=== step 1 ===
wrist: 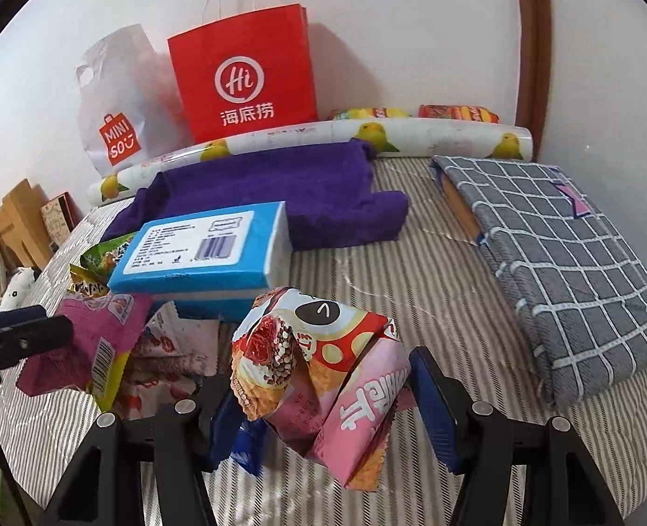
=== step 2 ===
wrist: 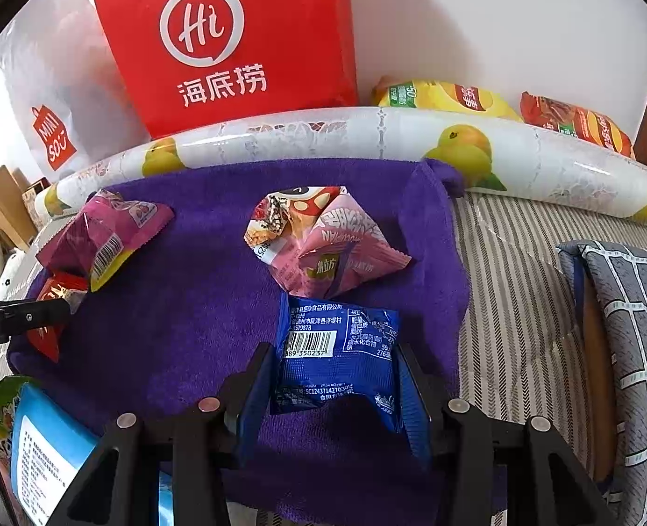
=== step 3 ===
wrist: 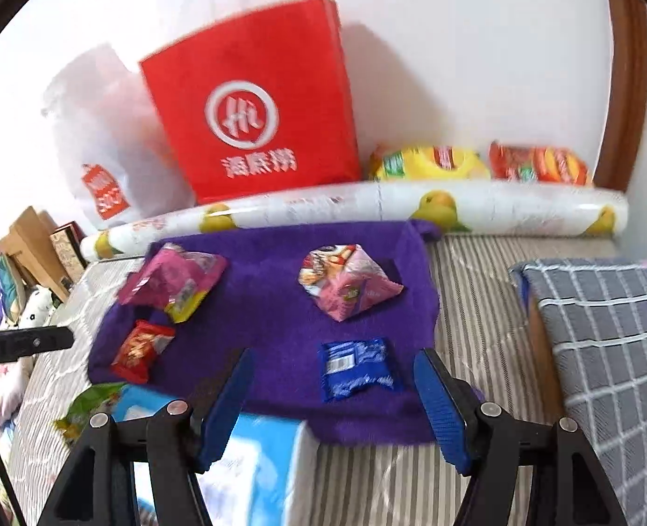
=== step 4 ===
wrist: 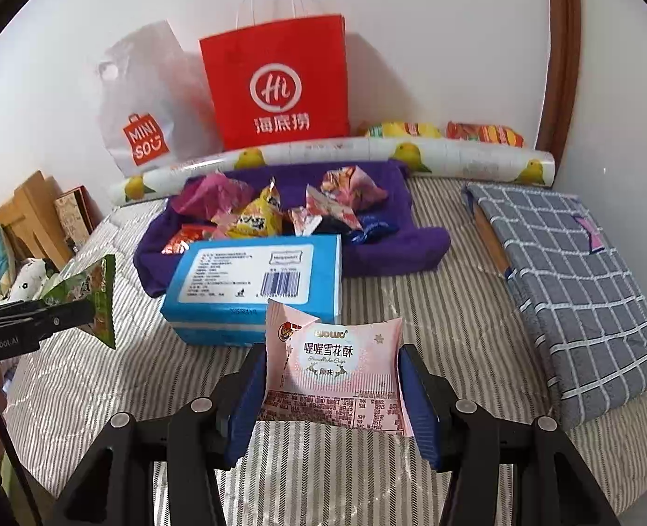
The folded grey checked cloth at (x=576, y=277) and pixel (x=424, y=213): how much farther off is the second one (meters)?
About 0.143 m further away.

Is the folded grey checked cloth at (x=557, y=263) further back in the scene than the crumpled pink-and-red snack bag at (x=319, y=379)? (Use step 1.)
yes

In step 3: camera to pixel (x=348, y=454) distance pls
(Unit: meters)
Its depth is about 0.174 m.

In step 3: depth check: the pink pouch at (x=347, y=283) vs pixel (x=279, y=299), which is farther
Pixel (x=279, y=299), it's more distant.

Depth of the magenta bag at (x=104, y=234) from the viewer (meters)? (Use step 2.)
Estimated at 0.175 m.

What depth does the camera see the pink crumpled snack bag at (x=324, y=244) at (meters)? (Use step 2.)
That's 0.130 m.

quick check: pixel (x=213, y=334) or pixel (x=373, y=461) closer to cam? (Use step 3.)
Pixel (x=373, y=461) is nearer.

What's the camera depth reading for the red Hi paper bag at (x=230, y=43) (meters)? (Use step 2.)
That's 0.176 m.

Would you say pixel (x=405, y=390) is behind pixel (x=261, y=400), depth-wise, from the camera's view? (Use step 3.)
no

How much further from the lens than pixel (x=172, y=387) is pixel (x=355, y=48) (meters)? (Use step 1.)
Approximately 0.276 m.

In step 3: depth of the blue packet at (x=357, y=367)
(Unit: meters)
I'd estimate 0.202 m.

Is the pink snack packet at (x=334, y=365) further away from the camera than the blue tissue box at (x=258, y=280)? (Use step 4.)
no

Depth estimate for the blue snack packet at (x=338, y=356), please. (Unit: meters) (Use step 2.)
Its depth is about 0.101 m.

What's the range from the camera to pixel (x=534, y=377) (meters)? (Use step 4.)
That's 0.193 m.

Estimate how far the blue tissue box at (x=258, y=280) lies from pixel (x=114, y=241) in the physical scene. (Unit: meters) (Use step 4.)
Approximately 0.375 m.

